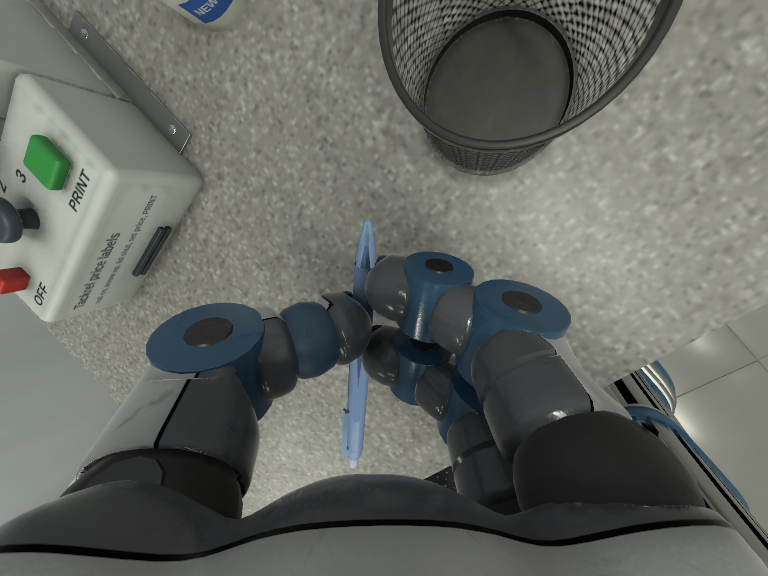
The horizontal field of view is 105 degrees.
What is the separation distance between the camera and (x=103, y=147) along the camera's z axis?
0.599 ft

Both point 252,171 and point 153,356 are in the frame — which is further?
point 252,171

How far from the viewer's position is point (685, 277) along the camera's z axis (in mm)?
171

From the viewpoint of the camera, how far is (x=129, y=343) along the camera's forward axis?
0.321 m

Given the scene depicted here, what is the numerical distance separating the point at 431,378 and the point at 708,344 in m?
1.352

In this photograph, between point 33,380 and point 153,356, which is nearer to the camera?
point 153,356

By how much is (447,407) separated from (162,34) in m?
0.314

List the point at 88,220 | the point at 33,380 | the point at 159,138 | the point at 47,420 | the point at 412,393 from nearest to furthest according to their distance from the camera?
the point at 412,393
the point at 88,220
the point at 159,138
the point at 33,380
the point at 47,420

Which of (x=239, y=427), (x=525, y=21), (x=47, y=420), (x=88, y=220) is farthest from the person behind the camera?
(x=47, y=420)

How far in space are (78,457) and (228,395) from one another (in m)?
2.718

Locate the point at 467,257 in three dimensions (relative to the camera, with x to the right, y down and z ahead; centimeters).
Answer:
(5.7, -2.1, 20.1)

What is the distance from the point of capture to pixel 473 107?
174 millimetres

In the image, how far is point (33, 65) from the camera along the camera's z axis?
185mm

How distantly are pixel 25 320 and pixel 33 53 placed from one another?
755 mm

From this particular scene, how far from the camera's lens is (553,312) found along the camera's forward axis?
0.235ft

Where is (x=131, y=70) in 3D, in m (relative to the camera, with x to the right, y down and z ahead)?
(-0.196, -0.168, 0.229)

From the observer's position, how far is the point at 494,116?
173 mm

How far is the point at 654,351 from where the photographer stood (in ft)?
0.609

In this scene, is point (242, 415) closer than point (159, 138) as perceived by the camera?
Yes

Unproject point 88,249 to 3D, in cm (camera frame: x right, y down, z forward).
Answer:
(-20.6, -2.7, 20.7)

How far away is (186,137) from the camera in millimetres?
231

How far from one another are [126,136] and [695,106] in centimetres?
34.0

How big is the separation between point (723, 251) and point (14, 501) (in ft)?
9.293
